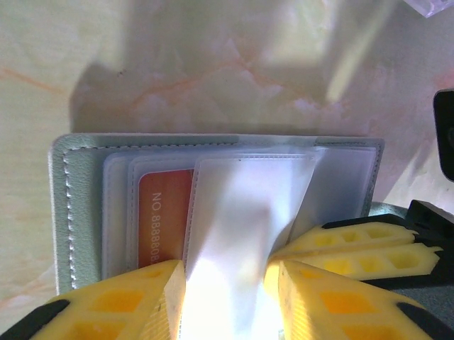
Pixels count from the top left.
Question: How far must the arm move sideways so the gripper is aligned with the grey card holder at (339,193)? In mm, please. No need to be exact. Tell me briefly.
Answer: Roughly 54 millimetres right for the grey card holder.

Question: The grey card holder: how far in front of the fingers, along the direction the hand points? In mm, please. No need to be exact. Tell me briefly.
Answer: About 48 millimetres along the axis.

Question: quick check: the red-orange credit card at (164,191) left or right of the tool tip
Answer in a sentence.
Answer: I'm going with left.

Question: As seen by the hand camera, should the hand move up or down to line up on the red-orange credit card? Answer in a sentence.
Answer: Go up to aim at the red-orange credit card.

